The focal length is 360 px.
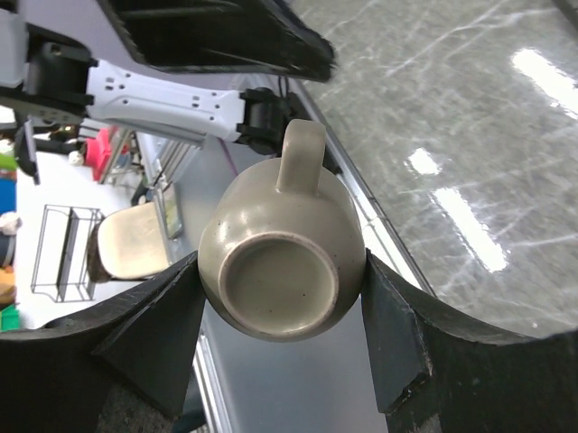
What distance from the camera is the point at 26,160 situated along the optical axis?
2.515 feet

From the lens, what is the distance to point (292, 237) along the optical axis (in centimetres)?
10.9

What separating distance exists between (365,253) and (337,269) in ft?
0.058

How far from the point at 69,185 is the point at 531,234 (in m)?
2.000

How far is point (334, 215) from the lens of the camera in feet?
0.382

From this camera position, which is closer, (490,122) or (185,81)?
(490,122)

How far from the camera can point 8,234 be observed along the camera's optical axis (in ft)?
6.723

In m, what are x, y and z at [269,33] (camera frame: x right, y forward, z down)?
(-0.009, 0.123, -0.063)

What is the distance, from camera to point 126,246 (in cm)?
141.4

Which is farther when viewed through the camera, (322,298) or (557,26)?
(557,26)

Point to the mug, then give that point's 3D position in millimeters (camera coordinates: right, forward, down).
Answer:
(280, 271), at (-5, 115, 18)

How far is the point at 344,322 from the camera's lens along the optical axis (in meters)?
0.527

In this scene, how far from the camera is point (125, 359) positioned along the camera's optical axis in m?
0.076

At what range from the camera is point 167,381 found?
3.95 inches

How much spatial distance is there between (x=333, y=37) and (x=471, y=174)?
349 mm

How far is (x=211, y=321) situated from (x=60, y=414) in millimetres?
760

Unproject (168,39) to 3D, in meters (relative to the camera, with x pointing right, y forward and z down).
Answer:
(-0.050, 0.139, -0.070)

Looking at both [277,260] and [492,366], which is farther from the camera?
[277,260]
